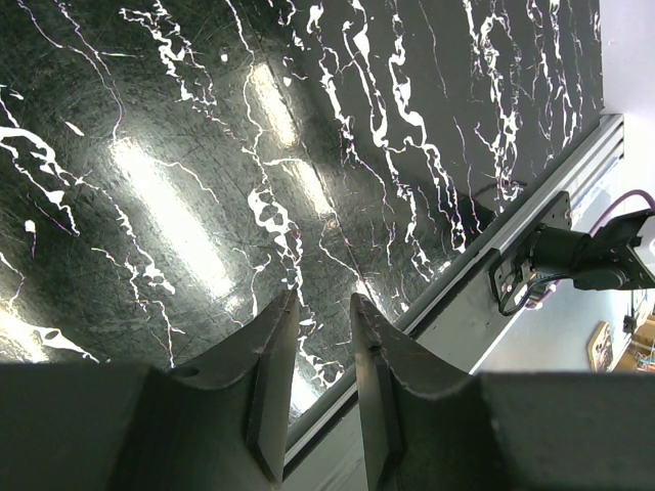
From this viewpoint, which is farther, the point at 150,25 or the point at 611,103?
the point at 611,103

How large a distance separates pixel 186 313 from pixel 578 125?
594mm

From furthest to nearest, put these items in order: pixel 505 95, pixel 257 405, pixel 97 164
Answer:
pixel 505 95 > pixel 97 164 > pixel 257 405

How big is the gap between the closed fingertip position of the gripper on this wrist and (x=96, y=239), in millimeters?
167

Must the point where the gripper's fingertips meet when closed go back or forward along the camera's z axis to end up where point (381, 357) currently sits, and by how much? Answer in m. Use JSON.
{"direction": "back", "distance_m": 0.065}

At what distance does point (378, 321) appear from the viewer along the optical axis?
0.110 meters

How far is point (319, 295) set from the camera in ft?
1.153

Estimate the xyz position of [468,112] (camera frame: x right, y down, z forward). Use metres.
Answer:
(0.147, -0.146, 0.420)

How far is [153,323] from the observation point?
0.883 feet

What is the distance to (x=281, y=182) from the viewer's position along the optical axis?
306mm

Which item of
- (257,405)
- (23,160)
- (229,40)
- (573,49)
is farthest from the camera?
(573,49)

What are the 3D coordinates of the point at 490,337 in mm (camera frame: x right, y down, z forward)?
(219, 119, 538)

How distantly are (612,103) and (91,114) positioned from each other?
2.458 ft

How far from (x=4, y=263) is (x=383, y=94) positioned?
0.975ft

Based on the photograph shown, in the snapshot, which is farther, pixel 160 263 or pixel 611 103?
pixel 611 103

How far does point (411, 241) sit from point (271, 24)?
0.236 metres

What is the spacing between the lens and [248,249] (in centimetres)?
30.0

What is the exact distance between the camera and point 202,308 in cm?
28.8

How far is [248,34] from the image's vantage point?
0.879 ft

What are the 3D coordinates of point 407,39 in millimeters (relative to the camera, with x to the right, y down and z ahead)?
(70, -186, 351)

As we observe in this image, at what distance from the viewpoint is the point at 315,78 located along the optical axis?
0.305m

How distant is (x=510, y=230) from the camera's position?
0.523 meters

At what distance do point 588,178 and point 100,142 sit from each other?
0.677 metres

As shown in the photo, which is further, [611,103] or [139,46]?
[611,103]

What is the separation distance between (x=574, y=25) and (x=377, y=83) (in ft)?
1.179

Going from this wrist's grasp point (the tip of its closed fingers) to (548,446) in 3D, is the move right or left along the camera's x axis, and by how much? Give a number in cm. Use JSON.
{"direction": "right", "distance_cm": 1.8}

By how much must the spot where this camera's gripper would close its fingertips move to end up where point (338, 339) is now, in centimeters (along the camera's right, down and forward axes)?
(1.1, 6.5, 22.6)
